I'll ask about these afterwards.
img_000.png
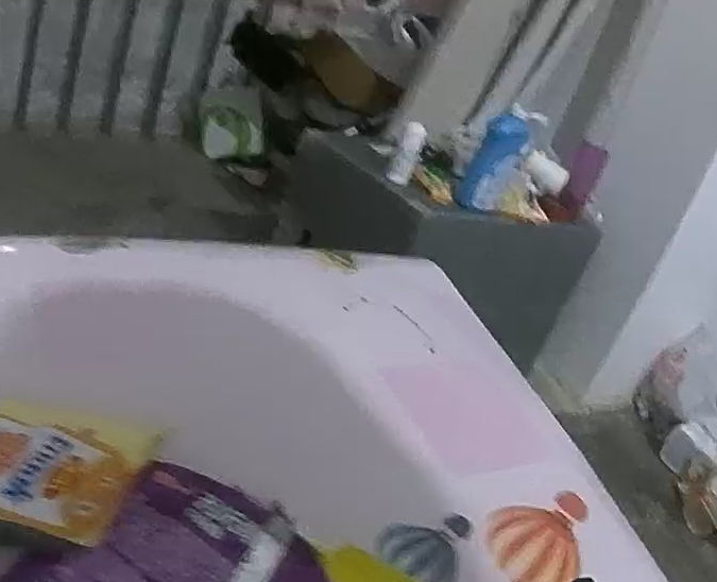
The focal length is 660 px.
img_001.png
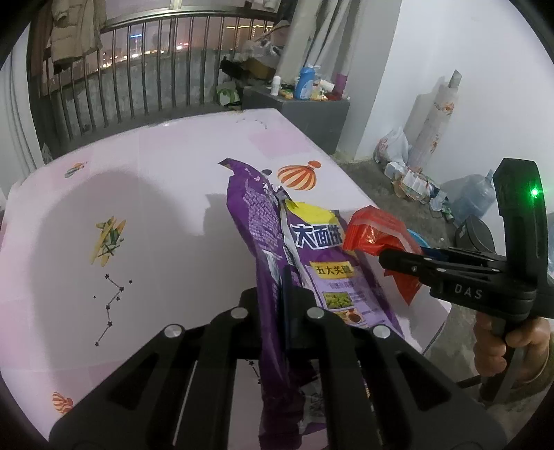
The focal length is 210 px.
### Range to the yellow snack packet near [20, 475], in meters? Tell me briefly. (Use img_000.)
Close to 0.21 m.

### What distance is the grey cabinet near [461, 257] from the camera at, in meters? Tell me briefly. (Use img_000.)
Close to 1.06 m.

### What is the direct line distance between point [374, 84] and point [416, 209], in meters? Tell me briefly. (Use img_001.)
I'd say 0.80 m.

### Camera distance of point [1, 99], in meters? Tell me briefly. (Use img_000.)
Looks like 1.78 m.

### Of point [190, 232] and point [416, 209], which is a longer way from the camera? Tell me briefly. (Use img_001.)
My answer is point [416, 209].

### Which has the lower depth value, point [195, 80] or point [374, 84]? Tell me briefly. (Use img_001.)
Point [374, 84] is closer.

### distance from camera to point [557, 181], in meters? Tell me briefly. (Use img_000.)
Estimated at 1.21 m.

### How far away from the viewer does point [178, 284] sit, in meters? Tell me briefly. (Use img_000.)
That's 0.40 m.

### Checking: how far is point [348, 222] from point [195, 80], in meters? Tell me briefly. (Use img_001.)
It comes to 2.12 m.

